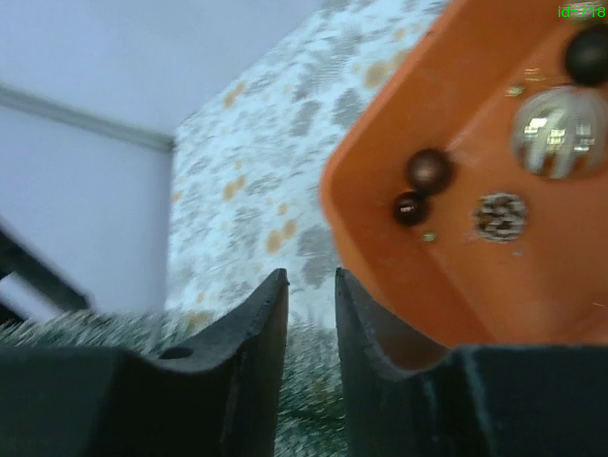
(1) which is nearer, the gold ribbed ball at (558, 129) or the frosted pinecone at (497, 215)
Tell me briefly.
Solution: The gold ribbed ball, I think.
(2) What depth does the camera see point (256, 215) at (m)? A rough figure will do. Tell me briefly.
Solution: Maybe 0.69 meters.
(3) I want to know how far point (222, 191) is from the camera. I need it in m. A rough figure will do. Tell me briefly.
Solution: About 0.79 meters from the camera.
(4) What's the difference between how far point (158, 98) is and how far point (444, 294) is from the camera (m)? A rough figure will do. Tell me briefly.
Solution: by 0.49 meters
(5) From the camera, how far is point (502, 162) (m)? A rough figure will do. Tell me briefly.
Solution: Roughly 0.38 meters.
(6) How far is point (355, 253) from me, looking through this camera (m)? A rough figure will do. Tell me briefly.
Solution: Estimated at 0.37 meters.
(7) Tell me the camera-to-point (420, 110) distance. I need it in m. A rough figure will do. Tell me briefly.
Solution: Approximately 0.39 meters.
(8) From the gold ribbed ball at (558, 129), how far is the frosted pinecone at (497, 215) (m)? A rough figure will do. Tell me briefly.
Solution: Roughly 0.08 meters in a straight line.
